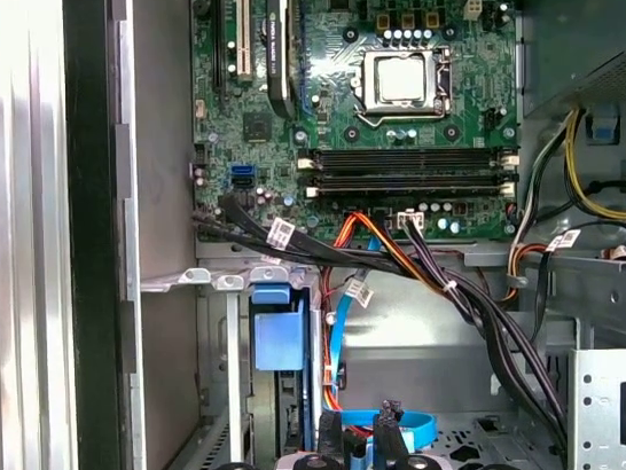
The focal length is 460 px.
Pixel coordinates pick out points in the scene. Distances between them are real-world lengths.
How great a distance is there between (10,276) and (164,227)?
7.23 inches

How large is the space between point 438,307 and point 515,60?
19.9cm

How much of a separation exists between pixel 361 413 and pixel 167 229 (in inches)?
6.51

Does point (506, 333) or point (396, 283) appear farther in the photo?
point (396, 283)

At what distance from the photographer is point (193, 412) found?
33.4 centimetres

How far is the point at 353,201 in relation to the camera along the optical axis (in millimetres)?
342

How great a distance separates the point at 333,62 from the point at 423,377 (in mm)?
257

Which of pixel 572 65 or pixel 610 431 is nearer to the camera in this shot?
pixel 610 431

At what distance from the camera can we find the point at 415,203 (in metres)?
0.337

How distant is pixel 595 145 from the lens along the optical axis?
1.135ft

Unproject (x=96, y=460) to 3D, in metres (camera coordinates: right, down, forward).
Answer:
(-0.093, 0.097, 0.192)

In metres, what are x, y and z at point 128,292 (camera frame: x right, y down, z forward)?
(-0.080, 0.025, 0.198)

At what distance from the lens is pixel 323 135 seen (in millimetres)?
346

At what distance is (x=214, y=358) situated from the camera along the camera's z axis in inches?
14.32

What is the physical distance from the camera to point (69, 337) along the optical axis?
376mm

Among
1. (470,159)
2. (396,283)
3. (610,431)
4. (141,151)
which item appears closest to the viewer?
(610,431)

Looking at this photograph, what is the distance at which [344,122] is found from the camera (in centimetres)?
34.6

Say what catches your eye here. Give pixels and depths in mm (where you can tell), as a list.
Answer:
- blue data cable (417, 428)
- disk (280, 341): 206 mm
